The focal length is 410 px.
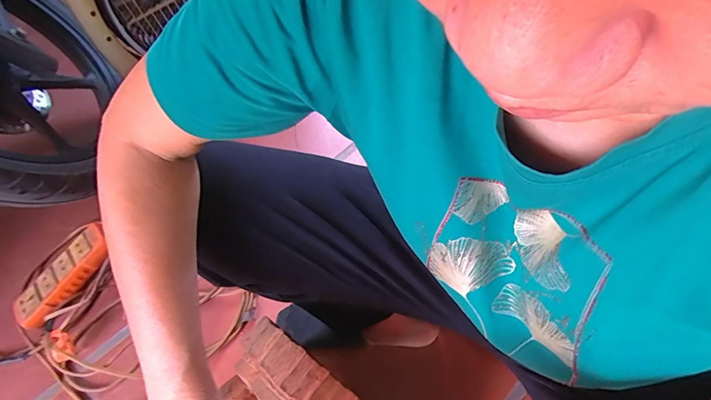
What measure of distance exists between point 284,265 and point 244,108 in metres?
0.17

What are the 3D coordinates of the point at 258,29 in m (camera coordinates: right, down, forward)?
(-0.056, -0.098, 0.236)

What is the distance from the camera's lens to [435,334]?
24.26 inches

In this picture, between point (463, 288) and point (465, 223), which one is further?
point (463, 288)

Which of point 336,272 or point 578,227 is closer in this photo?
point 578,227

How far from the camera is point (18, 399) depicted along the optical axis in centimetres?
62.5

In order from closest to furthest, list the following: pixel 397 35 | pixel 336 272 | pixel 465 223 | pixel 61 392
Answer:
pixel 397 35
pixel 465 223
pixel 336 272
pixel 61 392

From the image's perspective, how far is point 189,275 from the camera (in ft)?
1.06

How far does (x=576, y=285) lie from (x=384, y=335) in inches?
15.16

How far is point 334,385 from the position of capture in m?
0.41

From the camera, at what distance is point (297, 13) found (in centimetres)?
22.2

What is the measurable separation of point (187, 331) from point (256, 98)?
179 mm

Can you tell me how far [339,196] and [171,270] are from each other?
176 mm

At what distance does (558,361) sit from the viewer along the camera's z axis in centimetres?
28.8

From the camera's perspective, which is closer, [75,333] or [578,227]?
[578,227]

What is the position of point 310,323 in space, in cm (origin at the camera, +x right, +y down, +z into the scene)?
(-6.9, 19.1, 63.2)

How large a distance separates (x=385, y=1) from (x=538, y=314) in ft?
0.71

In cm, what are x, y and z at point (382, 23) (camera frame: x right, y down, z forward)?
(1.4, -9.1, 21.3)

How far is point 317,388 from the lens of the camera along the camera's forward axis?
0.41 m

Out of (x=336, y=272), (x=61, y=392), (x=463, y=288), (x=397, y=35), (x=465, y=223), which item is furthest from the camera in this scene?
(x=61, y=392)

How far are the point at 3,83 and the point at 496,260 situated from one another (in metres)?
0.83

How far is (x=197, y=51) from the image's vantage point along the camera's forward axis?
26.0cm

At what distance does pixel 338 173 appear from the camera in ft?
1.45
